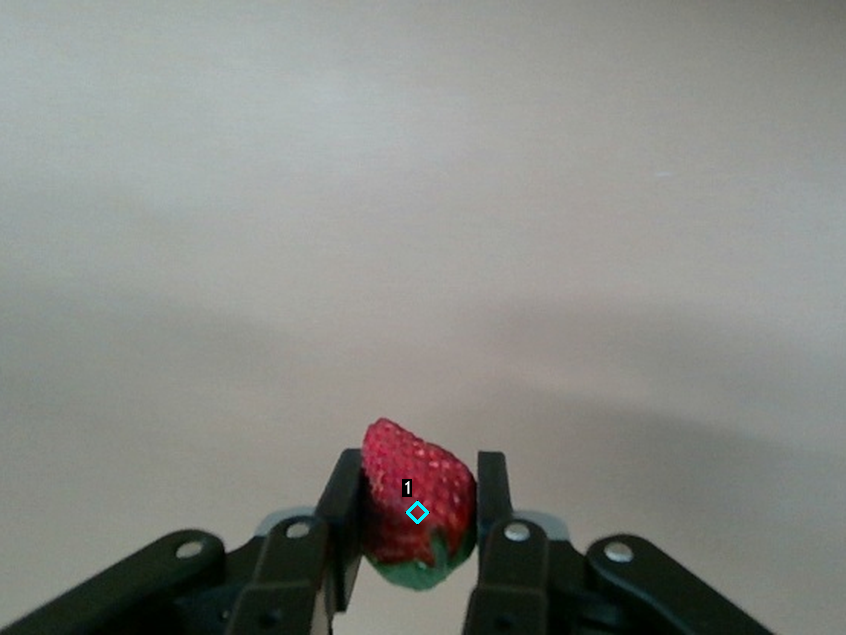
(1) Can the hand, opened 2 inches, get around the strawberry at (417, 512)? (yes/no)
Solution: Yes
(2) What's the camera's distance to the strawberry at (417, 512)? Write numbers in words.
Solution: Five inches
